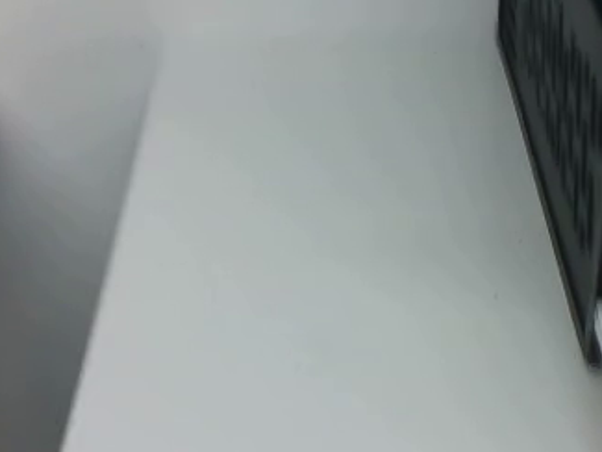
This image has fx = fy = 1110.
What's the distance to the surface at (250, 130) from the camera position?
Looking through the camera, the surface at (250, 130) is about 54.2 cm away.

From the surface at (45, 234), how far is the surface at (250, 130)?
Measured point to point, the surface at (45, 234) and the surface at (250, 130) are 20.6 cm apart.

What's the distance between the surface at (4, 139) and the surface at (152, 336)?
The actual distance between the surface at (4, 139) and the surface at (152, 336) is close to 28.6 cm.

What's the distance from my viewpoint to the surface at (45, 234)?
The scene depth at the surface at (45, 234) is 69.1 cm.

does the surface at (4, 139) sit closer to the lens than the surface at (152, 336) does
No

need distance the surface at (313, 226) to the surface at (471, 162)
From the surface at (313, 226) to the surface at (471, 162) it is 8.6 cm.

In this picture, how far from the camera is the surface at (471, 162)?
Measured from the camera, the surface at (471, 162) is 50.3 cm away.

